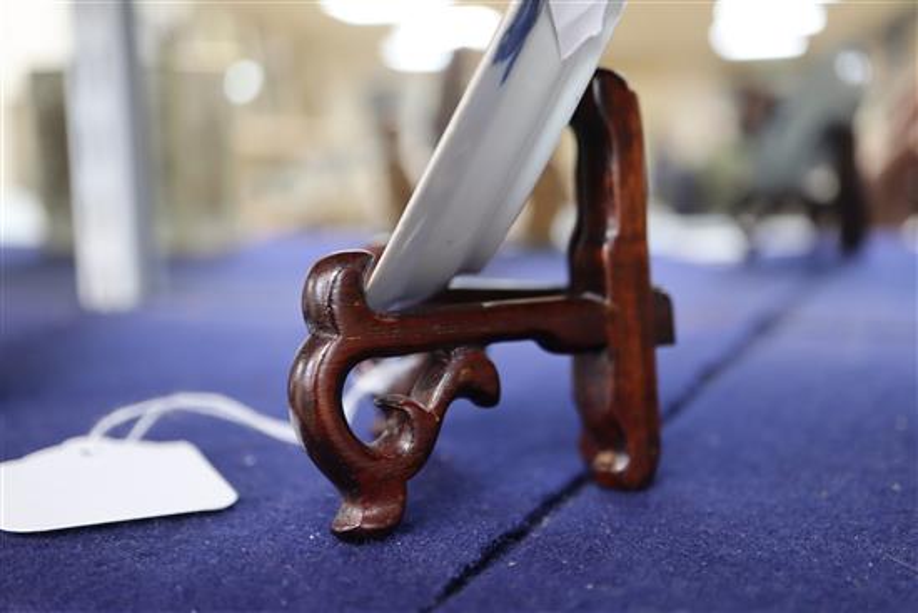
the wooden display stand seen at (486, 318) range from camera (m) = 0.370
grip width for the wooden display stand seen at (486, 318) (m) = 0.105
